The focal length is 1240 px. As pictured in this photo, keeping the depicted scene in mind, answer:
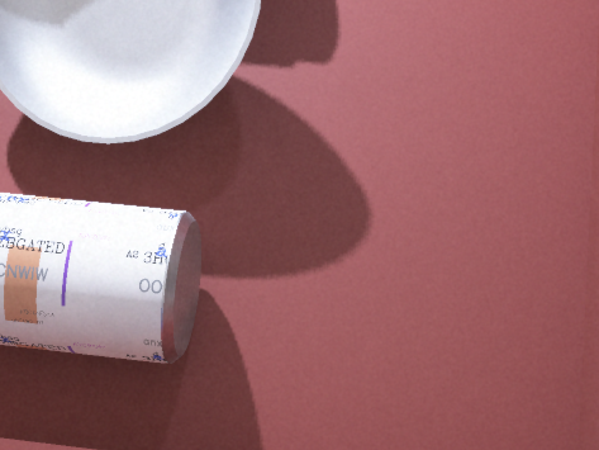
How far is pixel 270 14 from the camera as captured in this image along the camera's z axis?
69.3cm

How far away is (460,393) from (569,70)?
19.0cm

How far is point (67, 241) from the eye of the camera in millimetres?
570

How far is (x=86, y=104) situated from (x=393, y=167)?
0.543 ft

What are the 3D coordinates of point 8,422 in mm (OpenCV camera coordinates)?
(-146, 99, 616)

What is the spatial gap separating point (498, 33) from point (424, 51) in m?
0.042

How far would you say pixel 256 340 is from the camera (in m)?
0.625

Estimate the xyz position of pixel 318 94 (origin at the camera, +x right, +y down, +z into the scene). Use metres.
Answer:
(0.010, -0.071, 0.674)

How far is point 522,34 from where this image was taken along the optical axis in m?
0.680

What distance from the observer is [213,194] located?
2.150 feet

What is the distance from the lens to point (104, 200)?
2.156ft

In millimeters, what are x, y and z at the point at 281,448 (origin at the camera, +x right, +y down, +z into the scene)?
(-9, 109, 605)

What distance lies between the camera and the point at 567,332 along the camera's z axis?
61.9 centimetres

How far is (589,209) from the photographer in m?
0.642

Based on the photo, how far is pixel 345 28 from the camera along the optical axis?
688 mm
